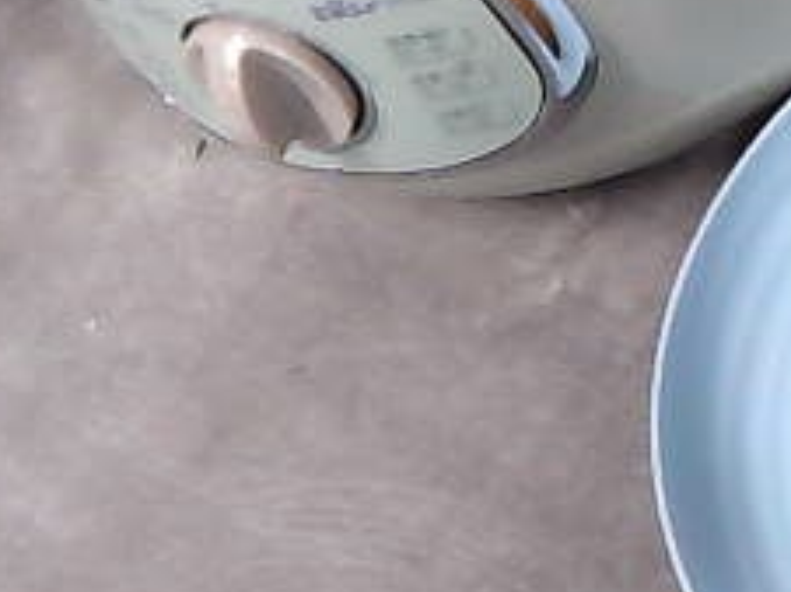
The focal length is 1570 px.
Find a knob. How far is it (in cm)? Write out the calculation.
Position in the image: (281, 96)
Opposite edges: (187, 59), (358, 121)
Span in the image = sqrt((358 - 187)^2 + (121 - 59)^2) = 182 px
Actual span: about 3.9 cm
Depth = focal length * actual span / span in the image = 1570 * 3.9 / 182 = 33.6 cm
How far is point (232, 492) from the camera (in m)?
0.402
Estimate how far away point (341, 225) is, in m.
0.420
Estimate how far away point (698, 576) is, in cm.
31.6
